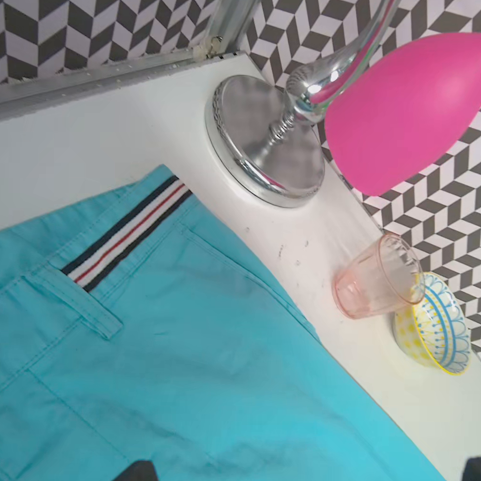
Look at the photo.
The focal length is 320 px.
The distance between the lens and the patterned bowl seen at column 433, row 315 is 0.459 m.
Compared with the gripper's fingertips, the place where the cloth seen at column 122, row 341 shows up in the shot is higher.
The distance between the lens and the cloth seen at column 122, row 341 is 0.229 m.
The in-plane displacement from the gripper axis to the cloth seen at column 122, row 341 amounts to 0.116 m left and 0.054 m down.
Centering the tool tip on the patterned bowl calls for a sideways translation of 0.214 m right.
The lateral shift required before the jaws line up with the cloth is 0.116 m left.
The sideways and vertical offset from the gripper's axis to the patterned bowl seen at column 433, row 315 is 0.214 m right and 0.164 m down.
